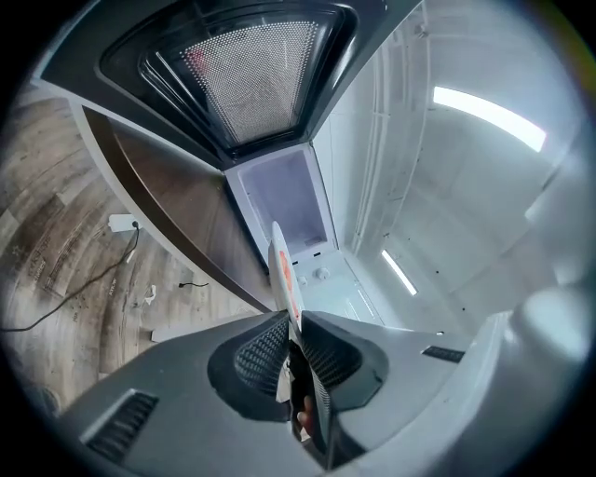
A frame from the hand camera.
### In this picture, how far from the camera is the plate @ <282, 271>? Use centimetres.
The depth is 11.9 cm.

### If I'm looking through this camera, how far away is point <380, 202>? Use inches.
About 118.3 in from the camera.

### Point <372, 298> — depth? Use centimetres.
About 341.8 cm.

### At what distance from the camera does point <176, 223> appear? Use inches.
Estimated at 4.9 in.

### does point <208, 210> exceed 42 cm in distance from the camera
No

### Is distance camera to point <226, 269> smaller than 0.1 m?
No

